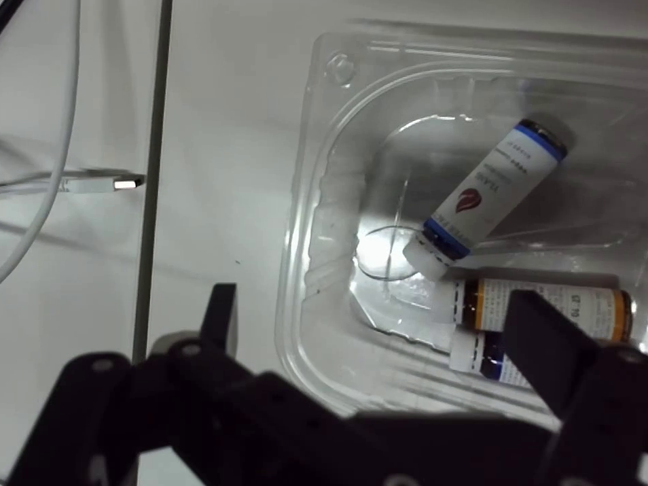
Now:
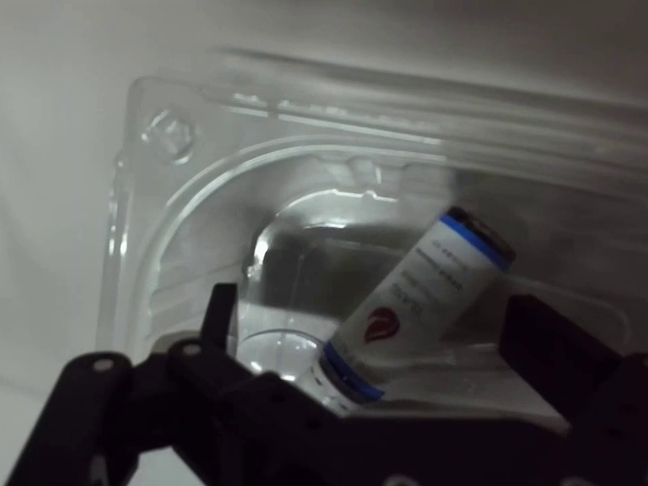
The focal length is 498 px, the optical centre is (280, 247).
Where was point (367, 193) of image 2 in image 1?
[460, 116]
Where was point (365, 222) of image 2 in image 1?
[457, 140]
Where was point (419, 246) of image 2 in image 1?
[497, 146]
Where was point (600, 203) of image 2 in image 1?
[632, 112]
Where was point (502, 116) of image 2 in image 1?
[558, 54]
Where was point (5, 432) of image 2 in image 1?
[183, 312]
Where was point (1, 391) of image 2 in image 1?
[181, 281]
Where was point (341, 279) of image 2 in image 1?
[438, 181]
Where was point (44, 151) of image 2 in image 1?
[219, 103]
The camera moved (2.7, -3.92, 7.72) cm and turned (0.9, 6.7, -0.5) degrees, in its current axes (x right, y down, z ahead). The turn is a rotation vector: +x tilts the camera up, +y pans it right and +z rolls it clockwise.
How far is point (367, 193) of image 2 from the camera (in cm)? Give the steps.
In image 1: (460, 116)
Lens distortion: small
Corrected for the turn = (460, 116) rotated by (-0.9, -6.7, 0.5) degrees = (397, 130)
Parallax in y = 130 − 193 = -63 px
Pixels from centre = 130 − 247 = -117 px
Depth = (focal length × move down − pixels from centre × move ahead) / parallax = (498 × (-3.92) − (-117) × 7.72) / (-63) = (-1952.16 − (-903.24)) / (-63) = -1048.92 / (-63) = 16.6 cm
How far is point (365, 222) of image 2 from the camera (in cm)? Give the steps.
In image 1: (457, 140)
Lens distortion: small
Corrected for the turn = (457, 140) rotated by (-0.9, -6.7, 0.5) degrees = (394, 153)
Parallax in y = 153 − 222 = -69 px
Pixels from centre = 153 − 247 = -94 px
Depth = (focal length × move down − pixels from centre × move ahead) / parallax = (498 × (-3.92) − (-94) × 7.72) / (-69) = (-1952.16 − (-725.68)) / (-69) = -1226.48 / (-69) = 17.8 cm
